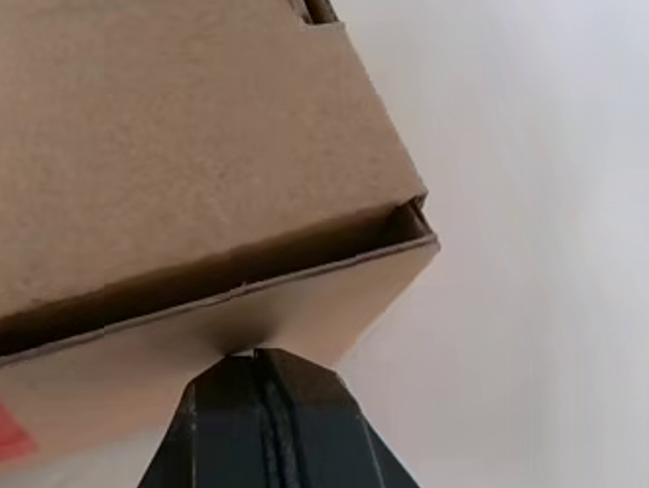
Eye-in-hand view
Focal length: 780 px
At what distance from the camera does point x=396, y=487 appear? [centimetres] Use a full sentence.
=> Seen from the camera, point x=396, y=487 lies at a depth of 6.7 cm.
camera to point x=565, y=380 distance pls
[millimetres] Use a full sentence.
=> In this image, the depth of point x=565, y=380 is roughly 150 mm.
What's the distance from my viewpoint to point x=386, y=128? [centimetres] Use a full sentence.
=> Point x=386, y=128 is at a depth of 9.4 cm.
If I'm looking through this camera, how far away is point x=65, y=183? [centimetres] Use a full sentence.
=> From the viewpoint of this photo, point x=65, y=183 is 8.3 cm away.
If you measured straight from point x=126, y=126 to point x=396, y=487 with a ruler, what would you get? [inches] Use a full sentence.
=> The segment joining point x=126, y=126 and point x=396, y=487 has a length of 2.0 in.
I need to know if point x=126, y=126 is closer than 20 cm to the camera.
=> yes
